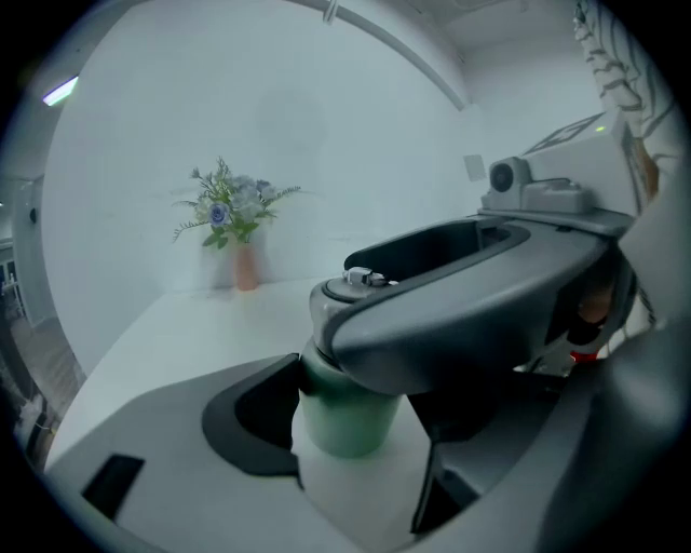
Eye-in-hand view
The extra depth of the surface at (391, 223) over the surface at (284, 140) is 11.4 inches.
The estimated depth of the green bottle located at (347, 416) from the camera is 2.9 inches.
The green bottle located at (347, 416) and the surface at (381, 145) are 31.4 inches apart.
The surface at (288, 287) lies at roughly 17.8 inches from the camera.
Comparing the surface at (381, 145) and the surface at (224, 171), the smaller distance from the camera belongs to the surface at (224, 171).
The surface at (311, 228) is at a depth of 20.0 inches.
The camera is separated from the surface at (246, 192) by 11.7 inches.
